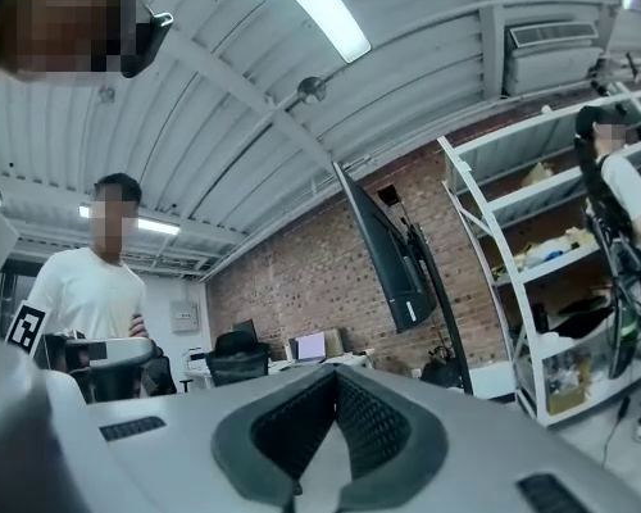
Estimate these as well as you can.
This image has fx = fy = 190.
Q1. Roughly how far is the spot at pixel (317, 275) from the spot at pixel (348, 107) in the actual scene? No need to be exact. Write numbers in words.
A1. One hundred seventy-eight centimetres.

Q2. How far from the camera would you say the spot at pixel (446, 239) is? No need to be exact. Write numbers in words.
A2. One hundred forty-seven centimetres.

Q3. Measure the straight-line distance from the spot at pixel (378, 223) to the spot at pixel (448, 139). No need to be exact. Write numbers in words.
A3. One hundred sixty-six centimetres.

Q4. What's the camera's distance to the spot at pixel (276, 253)? No need to be exact. Write numbers in words.
A4. Two hundred seventy-two centimetres.

Q5. Tell me if the spot at pixel (348, 107) is nearer to the camera than 88 centimetres.
A5. No.

Q6. Tell me how far it is between the spot at pixel (446, 239) and the spot at pixel (276, 253). No need to be exact. Write numbers in words.
A6. Two hundred twelve centimetres.

Q7. How far is the spot at pixel (378, 223) from where the picture was taken? No need to be exact. Write numbers in words.
A7. Seventy-eight centimetres.

Q8. Relative to the camera, is the spot at pixel (399, 134) farther off than the spot at pixel (448, 139)?
A8. Yes.

